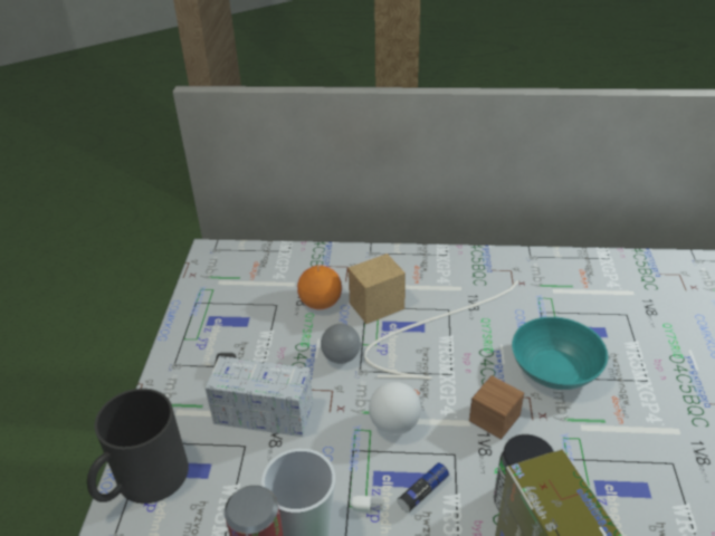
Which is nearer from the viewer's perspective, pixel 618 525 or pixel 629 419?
pixel 618 525

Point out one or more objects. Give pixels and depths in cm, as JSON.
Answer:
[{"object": "box", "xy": [260, 395], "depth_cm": 90.6}, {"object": "ball", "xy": [394, 408], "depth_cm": 90.2}, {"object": "plug", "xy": [366, 504], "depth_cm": 85.3}, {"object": "battery", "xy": [422, 487], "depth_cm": 86.0}]

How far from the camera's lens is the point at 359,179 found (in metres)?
1.256

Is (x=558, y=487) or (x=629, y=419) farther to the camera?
(x=629, y=419)

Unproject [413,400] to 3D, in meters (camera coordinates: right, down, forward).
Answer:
(0.070, 0.165, 0.914)

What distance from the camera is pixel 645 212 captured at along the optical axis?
126.1 centimetres

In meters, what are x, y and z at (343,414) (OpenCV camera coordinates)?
(-0.018, 0.194, 0.971)

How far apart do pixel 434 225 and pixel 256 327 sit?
15.38 inches

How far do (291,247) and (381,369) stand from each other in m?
0.320

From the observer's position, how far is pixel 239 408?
0.930m

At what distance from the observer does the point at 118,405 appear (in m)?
0.873

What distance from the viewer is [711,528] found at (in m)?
0.832

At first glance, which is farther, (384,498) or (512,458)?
(384,498)

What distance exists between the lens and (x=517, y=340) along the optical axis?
1.024 m

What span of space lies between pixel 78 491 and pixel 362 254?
94.4 centimetres

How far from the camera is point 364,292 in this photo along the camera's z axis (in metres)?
1.060

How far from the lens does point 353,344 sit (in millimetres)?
1010

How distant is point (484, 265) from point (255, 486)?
0.602m
